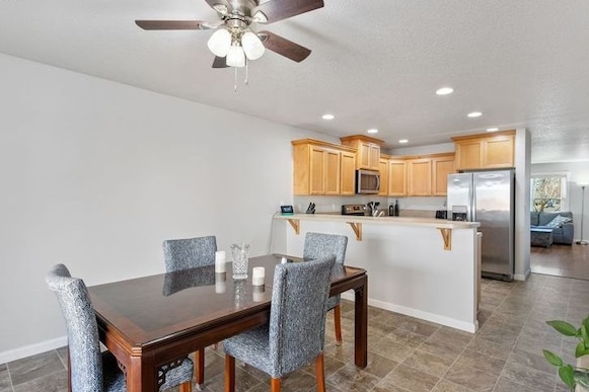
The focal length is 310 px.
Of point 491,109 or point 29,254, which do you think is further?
point 491,109

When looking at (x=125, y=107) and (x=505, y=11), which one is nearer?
(x=505, y=11)

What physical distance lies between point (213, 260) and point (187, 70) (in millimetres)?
1657

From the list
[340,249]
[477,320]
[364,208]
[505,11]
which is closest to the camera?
[505,11]

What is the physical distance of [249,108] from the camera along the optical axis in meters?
3.88

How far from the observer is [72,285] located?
1.28 m

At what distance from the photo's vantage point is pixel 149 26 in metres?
1.65

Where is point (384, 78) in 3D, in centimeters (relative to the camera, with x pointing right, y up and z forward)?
(82, 106, 283)

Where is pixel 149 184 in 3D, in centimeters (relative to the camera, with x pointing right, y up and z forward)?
(-151, 11, 327)

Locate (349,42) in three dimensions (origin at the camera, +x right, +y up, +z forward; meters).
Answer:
(0.38, 1.07, 2.17)

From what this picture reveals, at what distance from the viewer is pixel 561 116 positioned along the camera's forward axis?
400cm

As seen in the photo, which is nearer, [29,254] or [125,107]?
[29,254]

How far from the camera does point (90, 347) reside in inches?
52.2

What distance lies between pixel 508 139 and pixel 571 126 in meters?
0.77

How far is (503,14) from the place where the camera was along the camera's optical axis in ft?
5.92

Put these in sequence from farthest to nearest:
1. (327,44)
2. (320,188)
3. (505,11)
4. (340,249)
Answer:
(320,188)
(340,249)
(327,44)
(505,11)

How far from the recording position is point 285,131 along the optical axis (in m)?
4.70

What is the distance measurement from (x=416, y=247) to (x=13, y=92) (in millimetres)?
3922

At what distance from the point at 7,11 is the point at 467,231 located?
3862mm

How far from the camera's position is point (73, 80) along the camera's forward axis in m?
2.80

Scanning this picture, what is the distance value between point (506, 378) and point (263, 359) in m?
1.82

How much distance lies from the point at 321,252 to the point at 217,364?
4.04 feet

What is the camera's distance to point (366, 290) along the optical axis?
2.40 metres
